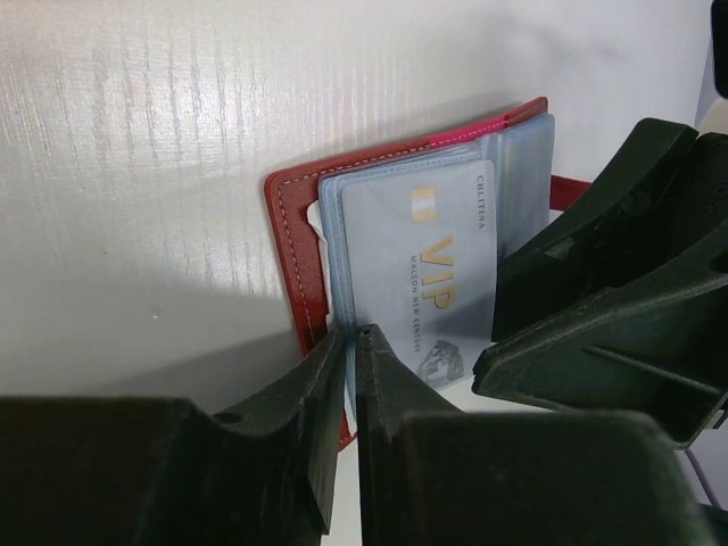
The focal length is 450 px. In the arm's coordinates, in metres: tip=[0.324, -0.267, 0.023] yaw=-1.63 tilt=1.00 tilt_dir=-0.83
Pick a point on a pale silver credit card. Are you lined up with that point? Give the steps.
Pale silver credit card: pixel (421, 226)
Spot straight below the gripper: (348, 334)
Gap right in the image ~ 0.019 m
Gap up in the image ~ 0.035 m
Image right, in the arm's axes = (cos(yaw), sin(yaw)) = (cos(-1.63), sin(-1.63)) = (-0.059, -0.998)
Image up, in the arm's axes = (-sin(yaw), cos(yaw)) = (0.998, -0.059)
Move = gap right * image right + gap up * image up = 0.019 * (-0.059, -0.998) + 0.035 * (0.998, -0.059) = (0.034, -0.021) m
New position = tip + move = (0.324, -0.267) + (0.034, -0.021) = (0.358, -0.288) m
Distance to move = sqrt(0.034**2 + (-0.021)**2) = 0.040 m
Lined up (within 0.02 m)? 0.040 >= 0.02, so no
